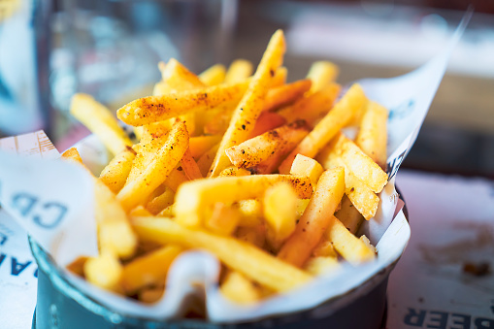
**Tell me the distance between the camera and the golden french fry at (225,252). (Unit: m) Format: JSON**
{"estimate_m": 0.212}

